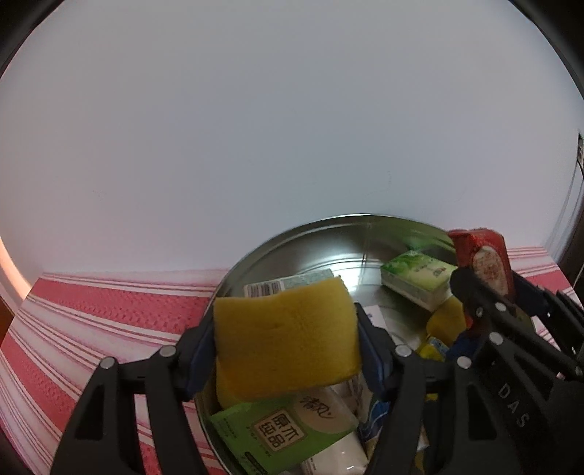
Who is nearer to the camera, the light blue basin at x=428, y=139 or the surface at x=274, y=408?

I don't see the light blue basin anywhere in the frame.

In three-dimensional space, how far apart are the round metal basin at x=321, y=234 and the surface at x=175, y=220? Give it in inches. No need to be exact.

It comes to 6 inches.

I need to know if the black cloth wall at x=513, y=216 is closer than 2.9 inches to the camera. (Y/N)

I don't see a black cloth wall.

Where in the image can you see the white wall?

x=256, y=128

